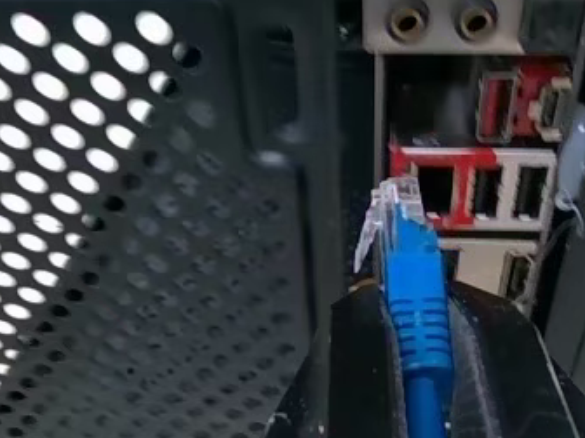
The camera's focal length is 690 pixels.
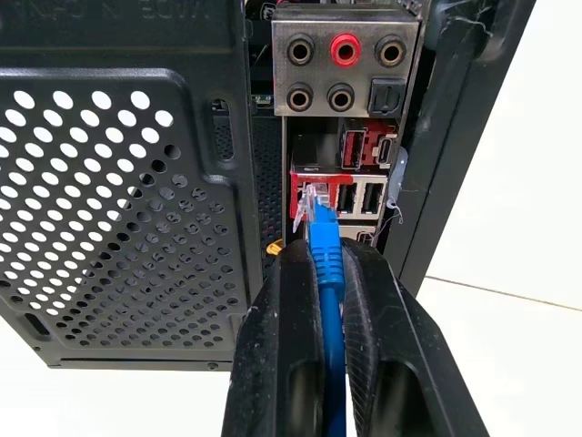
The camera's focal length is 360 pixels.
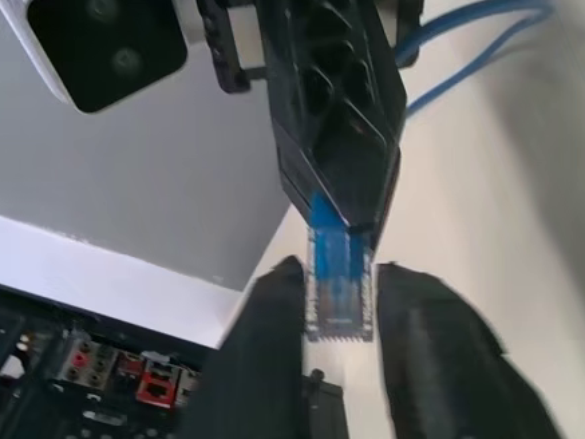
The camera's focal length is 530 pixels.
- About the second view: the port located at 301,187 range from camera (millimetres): 123
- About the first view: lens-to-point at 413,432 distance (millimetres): 75
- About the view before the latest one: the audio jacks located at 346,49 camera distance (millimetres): 97
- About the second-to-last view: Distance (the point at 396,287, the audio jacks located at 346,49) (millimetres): 65
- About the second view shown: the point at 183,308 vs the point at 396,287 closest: point at 396,287
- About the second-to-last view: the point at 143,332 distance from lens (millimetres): 175
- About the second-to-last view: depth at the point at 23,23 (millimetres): 86
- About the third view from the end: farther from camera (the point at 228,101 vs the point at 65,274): point at 65,274
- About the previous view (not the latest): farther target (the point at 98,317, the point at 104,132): point at 98,317
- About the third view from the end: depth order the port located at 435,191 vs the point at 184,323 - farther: point at 184,323
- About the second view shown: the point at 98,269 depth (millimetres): 146
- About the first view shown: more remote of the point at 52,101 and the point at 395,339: point at 52,101
